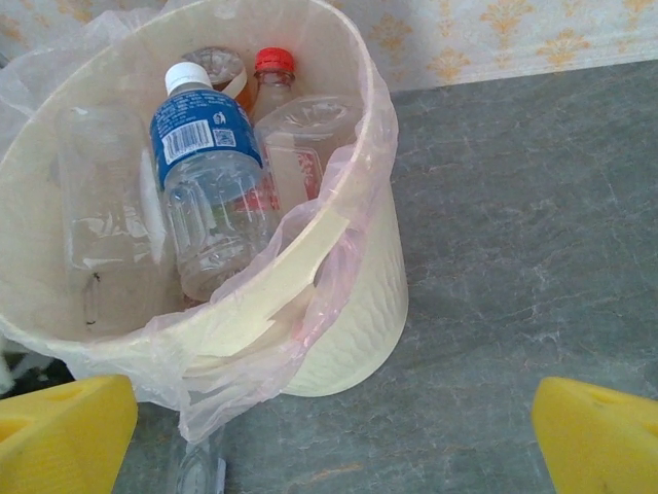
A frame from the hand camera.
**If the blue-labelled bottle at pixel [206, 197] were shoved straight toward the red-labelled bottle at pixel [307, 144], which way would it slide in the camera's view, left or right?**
right

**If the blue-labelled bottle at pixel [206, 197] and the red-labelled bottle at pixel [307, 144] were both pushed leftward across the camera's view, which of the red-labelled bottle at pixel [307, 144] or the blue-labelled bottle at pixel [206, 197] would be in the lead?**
the blue-labelled bottle

